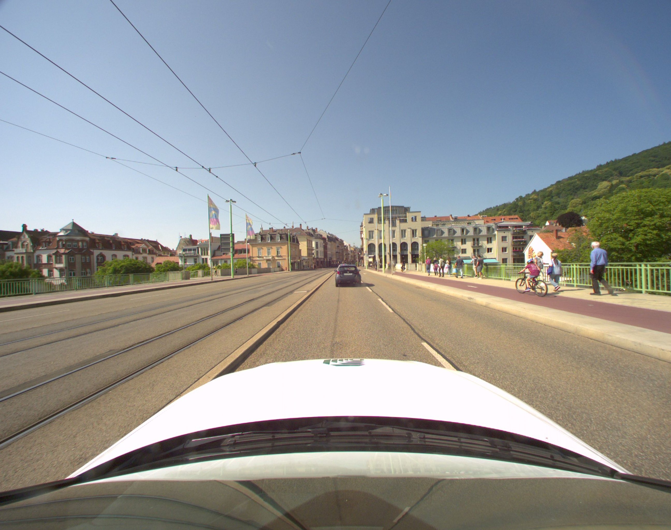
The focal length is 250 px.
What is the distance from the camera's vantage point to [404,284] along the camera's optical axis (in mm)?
17904

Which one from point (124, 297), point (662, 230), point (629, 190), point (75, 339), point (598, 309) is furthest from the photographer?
point (629, 190)

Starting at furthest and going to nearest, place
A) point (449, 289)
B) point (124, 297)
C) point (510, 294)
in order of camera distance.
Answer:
1. point (124, 297)
2. point (449, 289)
3. point (510, 294)

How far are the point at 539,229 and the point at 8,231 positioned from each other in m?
150

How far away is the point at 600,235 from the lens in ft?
95.3

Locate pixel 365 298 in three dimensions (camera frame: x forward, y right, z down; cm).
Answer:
(1085, 111, 149)

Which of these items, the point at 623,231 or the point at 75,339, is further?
the point at 623,231

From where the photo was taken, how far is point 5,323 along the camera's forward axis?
788cm

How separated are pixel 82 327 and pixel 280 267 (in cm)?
6420

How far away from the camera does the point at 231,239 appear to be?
34.6m

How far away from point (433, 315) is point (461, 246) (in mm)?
65234

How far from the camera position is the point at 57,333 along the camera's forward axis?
5.85m

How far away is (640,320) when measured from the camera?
5273 millimetres

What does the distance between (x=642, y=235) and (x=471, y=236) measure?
1554 inches

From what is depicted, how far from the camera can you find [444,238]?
66096mm

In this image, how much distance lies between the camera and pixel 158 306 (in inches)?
379

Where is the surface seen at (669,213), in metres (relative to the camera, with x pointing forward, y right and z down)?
(25.76, 33.80, -5.05)

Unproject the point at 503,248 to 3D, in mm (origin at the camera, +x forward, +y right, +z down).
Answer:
(62949, 40823, -3659)

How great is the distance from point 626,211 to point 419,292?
31.6 meters

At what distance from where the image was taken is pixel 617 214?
2702 centimetres

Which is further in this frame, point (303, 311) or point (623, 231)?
point (623, 231)

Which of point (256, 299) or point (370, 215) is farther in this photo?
point (370, 215)

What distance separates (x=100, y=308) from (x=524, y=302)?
16009 millimetres
